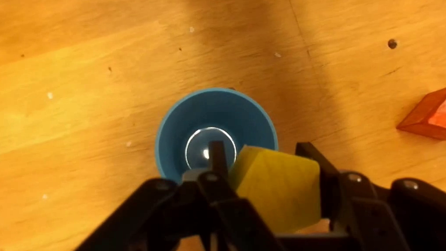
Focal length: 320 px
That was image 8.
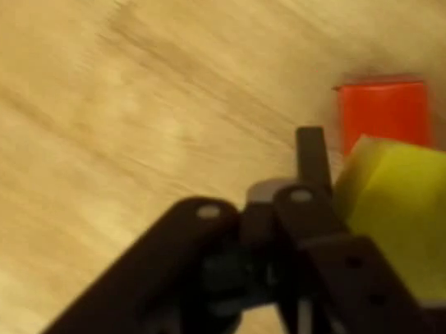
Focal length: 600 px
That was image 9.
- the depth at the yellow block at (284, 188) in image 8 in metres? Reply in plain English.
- Looks like 0.136 m.
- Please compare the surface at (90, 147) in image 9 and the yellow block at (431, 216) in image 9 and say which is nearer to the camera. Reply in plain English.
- It's the yellow block at (431, 216) in image 9.
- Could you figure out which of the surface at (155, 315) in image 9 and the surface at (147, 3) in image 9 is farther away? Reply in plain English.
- It's the surface at (147, 3) in image 9.
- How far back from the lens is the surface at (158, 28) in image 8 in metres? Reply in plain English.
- The surface at (158, 28) in image 8 sits about 0.324 m away.
